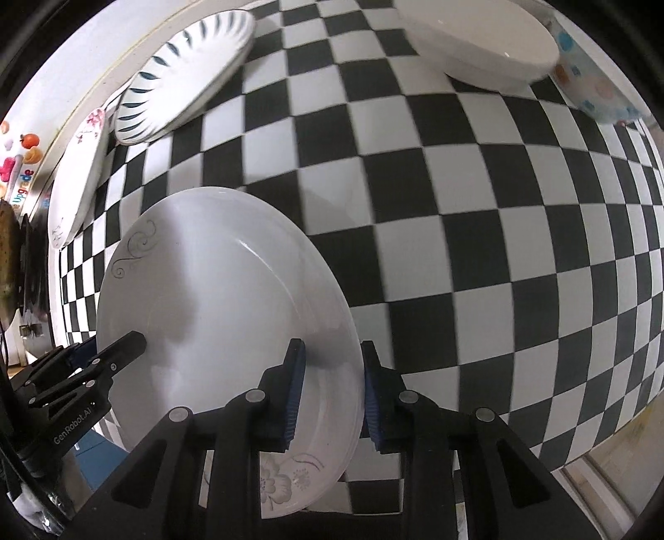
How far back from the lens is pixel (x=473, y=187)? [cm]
Around 15.8 centimeters.
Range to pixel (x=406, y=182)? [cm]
Around 16.8 centimeters.
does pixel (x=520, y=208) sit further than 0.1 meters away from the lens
Yes.
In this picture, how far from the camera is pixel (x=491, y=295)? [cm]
Around 15.6 centimeters.
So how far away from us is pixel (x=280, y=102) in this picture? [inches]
Around 7.4 inches.
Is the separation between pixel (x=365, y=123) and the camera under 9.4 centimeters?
No.
